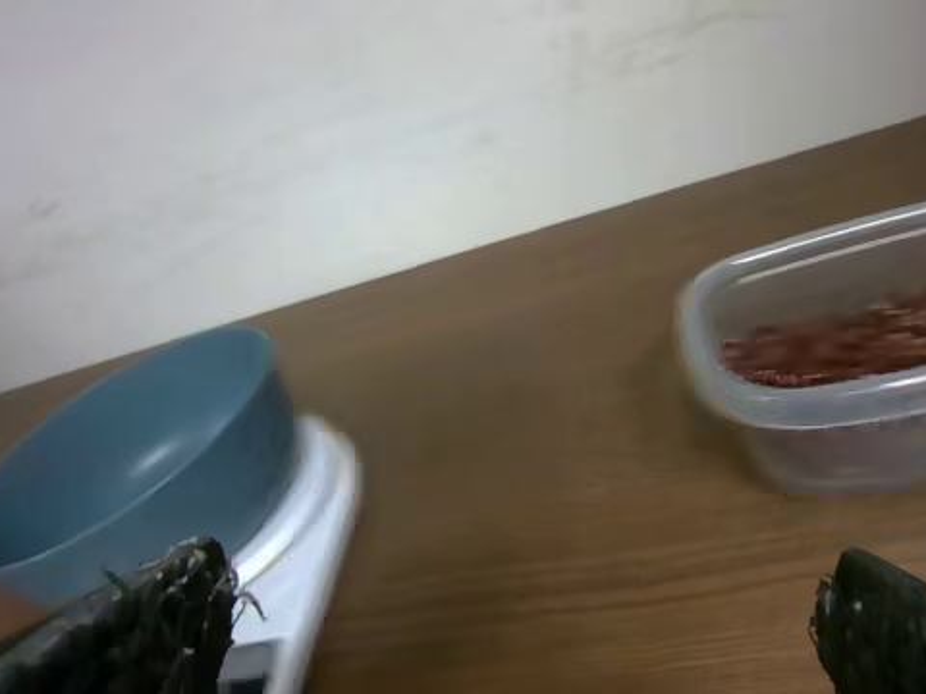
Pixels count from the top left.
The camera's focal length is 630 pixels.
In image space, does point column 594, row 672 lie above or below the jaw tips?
In the camera image, point column 594, row 672 is below the jaw tips.

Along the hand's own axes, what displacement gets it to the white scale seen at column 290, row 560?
It's 123 mm to the left, 155 mm down and 166 mm forward in the gripper's frame.

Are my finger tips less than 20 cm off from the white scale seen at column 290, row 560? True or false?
False

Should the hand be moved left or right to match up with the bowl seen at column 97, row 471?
The answer is left.

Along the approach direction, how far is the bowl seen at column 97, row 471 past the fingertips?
225 mm more.

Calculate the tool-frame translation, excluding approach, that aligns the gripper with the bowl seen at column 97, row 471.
The in-plane displacement from the gripper axis to the bowl seen at column 97, row 471 amounts to 257 mm to the left and 146 mm down.

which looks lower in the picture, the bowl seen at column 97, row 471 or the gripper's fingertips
In the picture, the gripper's fingertips appear lower than the bowl seen at column 97, row 471.

